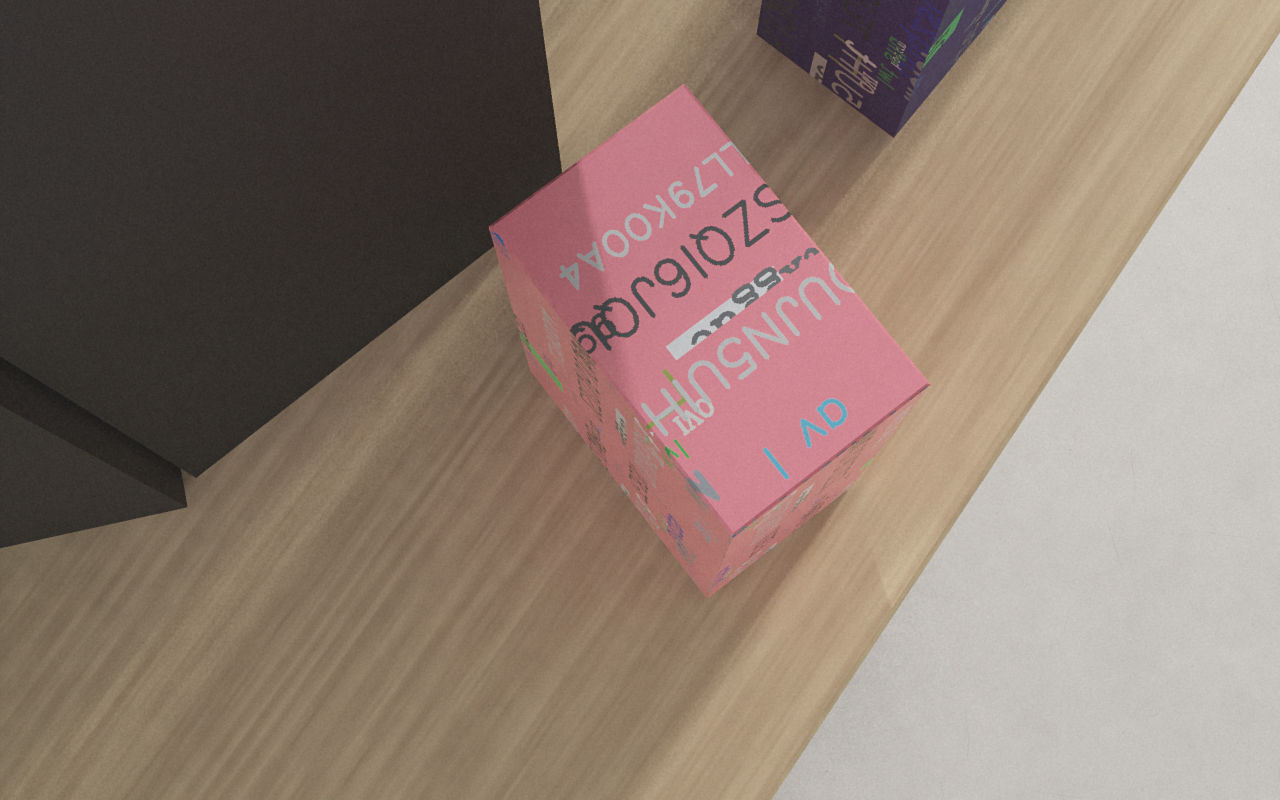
<question>How far is the box at (700, 339) from where the picture was taken? Spell it out.</question>
<answer>Forty-three centimetres.</answer>
<question>How far is the spot at pixel (555, 104) from where the picture was taken? Spell it out.</question>
<answer>Sixty-two centimetres.</answer>
<question>How far is the spot at pixel (460, 246) from where the picture was taken? Spell it out.</question>
<answer>Fifty-eight centimetres.</answer>
<question>How far is the spot at pixel (216, 379) from where the picture was taken? Spell it out.</question>
<answer>Fifty-two centimetres.</answer>
<question>How far is the spot at pixel (520, 322) from where the picture was taken? Spell it out.</question>
<answer>Fifty-two centimetres.</answer>
<question>How far is the spot at pixel (138, 74) from where the picture was taken? Spell it out.</question>
<answer>Thirty-five centimetres.</answer>
<question>between the spot at pixel (480, 387) and the spot at pixel (1275, 445) which is further from camera</question>
<answer>The spot at pixel (1275, 445).</answer>
<question>Measure the spot at pixel (460, 246) to the box at (700, 339), straight line. Spell it out.</question>
<answer>Seventeen centimetres.</answer>
